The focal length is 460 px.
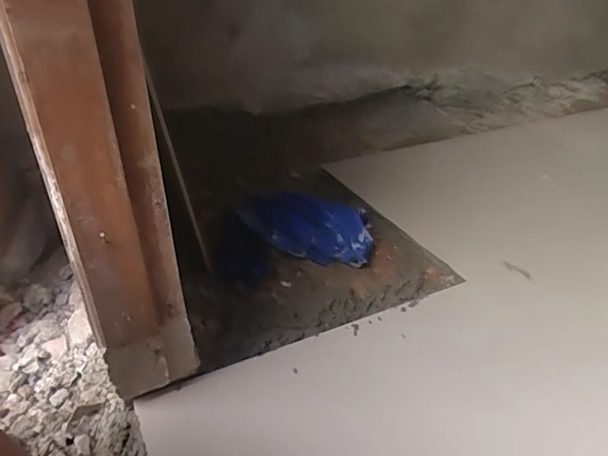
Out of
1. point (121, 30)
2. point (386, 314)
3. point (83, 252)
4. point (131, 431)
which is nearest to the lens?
point (121, 30)

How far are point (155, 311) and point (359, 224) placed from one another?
1.639 ft

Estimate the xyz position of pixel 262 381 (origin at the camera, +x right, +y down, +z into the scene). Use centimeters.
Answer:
(-5.8, 21.5, 64.6)

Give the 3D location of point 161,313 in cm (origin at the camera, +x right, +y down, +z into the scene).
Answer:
(-17.5, 10.4, 56.7)

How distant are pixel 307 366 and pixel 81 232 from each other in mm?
362

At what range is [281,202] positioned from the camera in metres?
0.978

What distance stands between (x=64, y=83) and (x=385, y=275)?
664mm

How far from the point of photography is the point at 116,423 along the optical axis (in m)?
0.623

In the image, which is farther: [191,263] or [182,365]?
[191,263]

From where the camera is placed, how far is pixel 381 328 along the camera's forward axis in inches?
29.14

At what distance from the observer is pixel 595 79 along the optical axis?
1.797 metres

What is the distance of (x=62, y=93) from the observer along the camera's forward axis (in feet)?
1.350

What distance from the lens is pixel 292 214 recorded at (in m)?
0.942

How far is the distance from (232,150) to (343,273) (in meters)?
0.591

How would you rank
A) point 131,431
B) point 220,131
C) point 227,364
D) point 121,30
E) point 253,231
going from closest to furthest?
point 121,30 < point 131,431 < point 227,364 < point 253,231 < point 220,131

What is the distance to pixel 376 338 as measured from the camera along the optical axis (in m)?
0.726

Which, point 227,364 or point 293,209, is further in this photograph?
point 293,209

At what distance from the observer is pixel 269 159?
134.6 centimetres

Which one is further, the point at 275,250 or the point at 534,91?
the point at 534,91

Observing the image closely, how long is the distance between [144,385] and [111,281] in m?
0.171

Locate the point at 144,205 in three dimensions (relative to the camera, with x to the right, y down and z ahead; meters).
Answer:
(-0.174, -0.024, 0.506)

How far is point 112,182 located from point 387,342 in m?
0.468

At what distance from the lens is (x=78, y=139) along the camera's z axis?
435 mm
